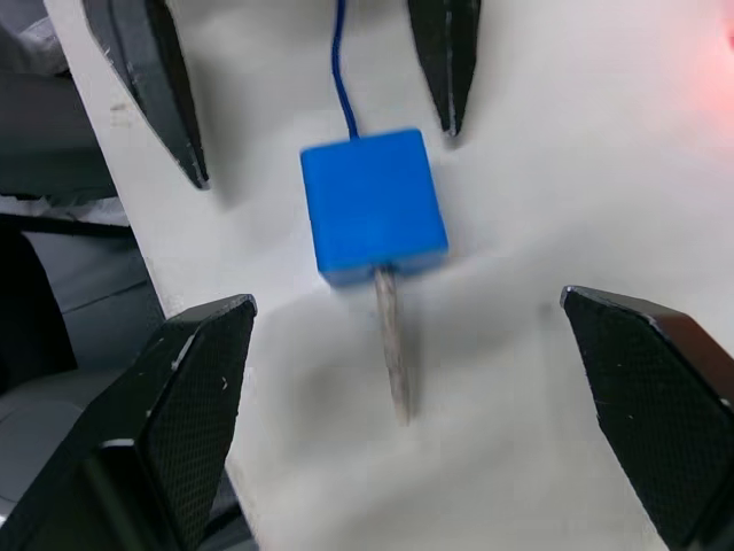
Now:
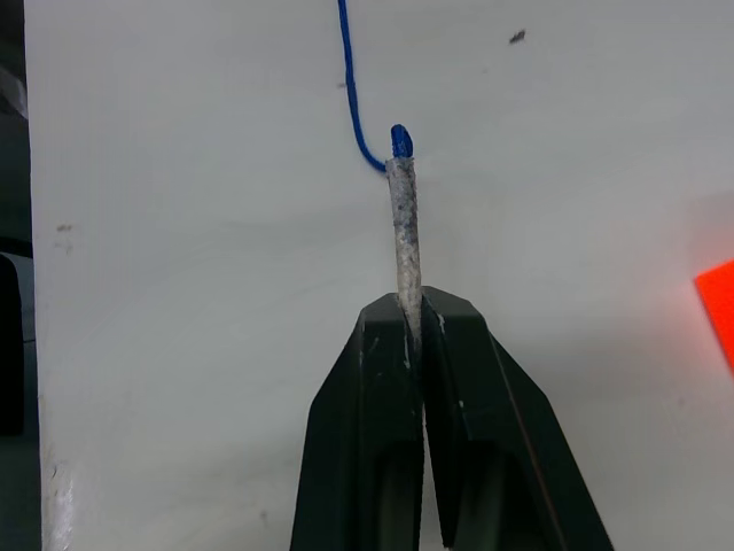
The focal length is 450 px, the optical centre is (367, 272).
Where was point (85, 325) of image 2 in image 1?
[162, 191]
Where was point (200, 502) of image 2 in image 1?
[309, 315]
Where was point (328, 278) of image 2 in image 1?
[380, 104]
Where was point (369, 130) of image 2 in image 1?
out of view
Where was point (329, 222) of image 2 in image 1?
[369, 53]
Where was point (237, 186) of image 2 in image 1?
[272, 38]
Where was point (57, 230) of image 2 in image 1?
[112, 110]
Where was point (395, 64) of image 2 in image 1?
out of view
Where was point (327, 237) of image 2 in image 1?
[370, 67]
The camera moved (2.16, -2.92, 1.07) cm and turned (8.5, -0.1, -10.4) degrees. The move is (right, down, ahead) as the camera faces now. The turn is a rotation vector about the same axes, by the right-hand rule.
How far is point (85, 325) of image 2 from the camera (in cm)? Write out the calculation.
Match in image 1: (162, 191)
Lens distortion: small
With the camera's turn undone = (162, 191) rotated by (-8.5, 0.1, 10.4) degrees = (179, 224)
Parallax in y = 224 − 325 = -101 px
Pixels from centre = 224 − 272 = -48 px
Depth = (focal length × move down − pixels from centre × move ahead) / parallax = (450 × (-2.92) − (-48) × 1.07) / (-101) = (-1314 − (-51.36)) / (-101) = -1262.64 / (-101) = 12.5 cm
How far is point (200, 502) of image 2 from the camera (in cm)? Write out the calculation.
Match in image 1: (309, 315)
Lens distortion: small
With the camera's turn undone = (309, 315) rotated by (-8.5, 0.1, 10.4) degrees = (295, 372)
Parallax in y = 372 − 502 = -130 px
Pixels from centre = 372 − 272 = 100 px
Depth = (focal length × move down − pixels from centre × move ahead) / parallax = (450 × (-2.92) − 100 × 1.07) / (-130) = (-1314 − 107) / (-130) = -1421 / (-130) = 10.9 cm
